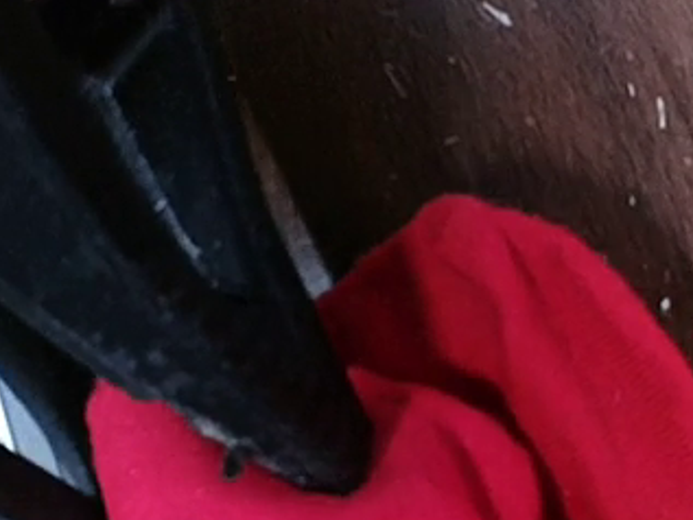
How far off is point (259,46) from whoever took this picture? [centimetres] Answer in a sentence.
From the viewpoint of this photo, point (259,46) is 11.6 cm away.
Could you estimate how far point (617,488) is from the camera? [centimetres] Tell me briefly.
The range from the camera to point (617,488) is 7.8 cm.
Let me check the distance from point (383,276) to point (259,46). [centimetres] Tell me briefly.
As the crow flies, point (383,276) to point (259,46) is 4.7 cm.
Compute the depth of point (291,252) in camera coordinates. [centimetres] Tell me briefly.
The range from the camera to point (291,252) is 11.0 cm.
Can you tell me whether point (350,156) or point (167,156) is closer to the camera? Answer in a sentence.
Comparing how far point (350,156) and point (167,156) are from the camera, the nearer is point (167,156).
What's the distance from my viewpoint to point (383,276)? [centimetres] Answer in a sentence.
From the look of it, point (383,276) is 9.4 cm from the camera.
